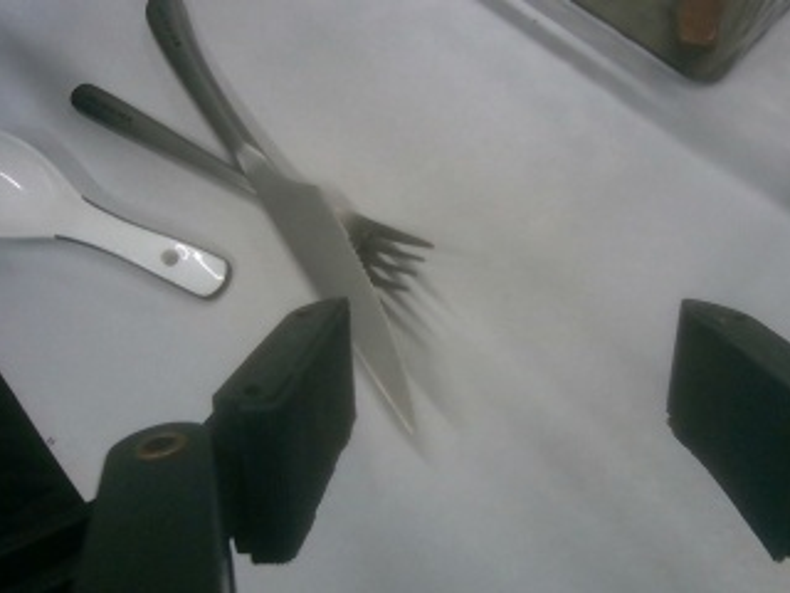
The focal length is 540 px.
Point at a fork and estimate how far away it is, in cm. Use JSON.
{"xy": [386, 260], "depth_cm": 19.9}
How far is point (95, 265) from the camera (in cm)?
21.2
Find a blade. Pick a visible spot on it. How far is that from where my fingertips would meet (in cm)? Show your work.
Where the fingertips would meet: at (505, 328), depth ≈ 11.2 cm
Blade: at (302, 216), depth ≈ 19.6 cm
Ahead = object depth - fingertip depth = 19.6 - 11.2 = 8.4 cm
Right of the fingertips ≈ -6.8 cm
Down from the fingertips ≈ -3.6 cm
Distance = sqrt(ahead^2 + right^2 + down^2) = sqrt(8.4^2 + (-6.8)^2 + (-3.6)^2) = 11.4 cm
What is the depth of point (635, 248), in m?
0.190
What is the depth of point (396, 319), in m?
0.192
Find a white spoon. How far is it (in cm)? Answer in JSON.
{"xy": [11, 198], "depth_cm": 21.1}
